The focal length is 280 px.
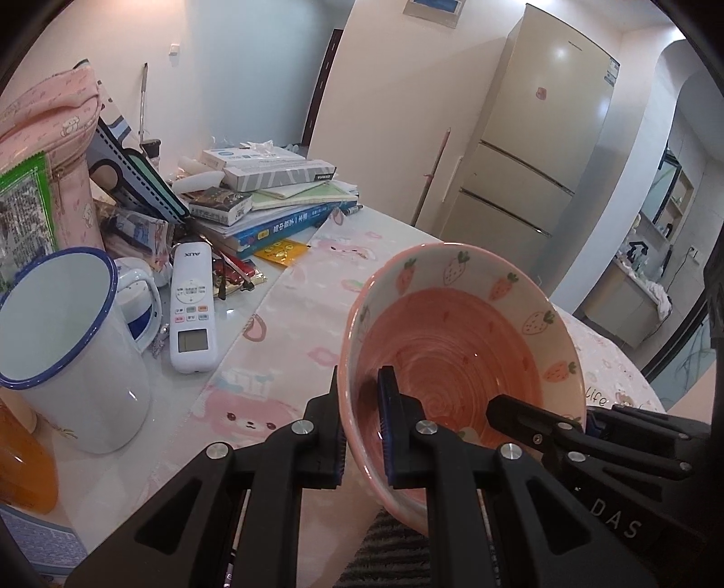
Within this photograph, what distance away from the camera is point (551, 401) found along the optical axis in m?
0.11

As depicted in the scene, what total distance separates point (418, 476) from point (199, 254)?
26.6cm

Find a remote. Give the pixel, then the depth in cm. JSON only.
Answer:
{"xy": [192, 308], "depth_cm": 20.0}

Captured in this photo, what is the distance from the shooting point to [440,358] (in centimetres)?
14.4

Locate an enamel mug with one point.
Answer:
(68, 348)

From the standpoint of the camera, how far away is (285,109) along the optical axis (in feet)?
9.38

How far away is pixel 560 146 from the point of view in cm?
83.7

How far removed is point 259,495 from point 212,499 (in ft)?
0.04

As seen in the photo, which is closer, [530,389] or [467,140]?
[530,389]

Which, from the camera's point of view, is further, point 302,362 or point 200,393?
point 302,362

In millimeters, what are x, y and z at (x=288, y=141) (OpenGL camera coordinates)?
(-1035, 2279, -3393)

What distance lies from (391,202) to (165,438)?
68.05 inches

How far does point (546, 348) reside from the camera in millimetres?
121

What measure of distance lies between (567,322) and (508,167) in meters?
0.86

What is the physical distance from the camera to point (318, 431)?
0.08 m

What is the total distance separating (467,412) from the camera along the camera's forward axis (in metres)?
0.14

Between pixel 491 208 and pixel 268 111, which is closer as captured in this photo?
pixel 491 208

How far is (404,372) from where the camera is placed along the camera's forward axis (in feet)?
0.45

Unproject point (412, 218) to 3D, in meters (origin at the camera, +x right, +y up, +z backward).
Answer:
(0.293, 0.472, -1.511)
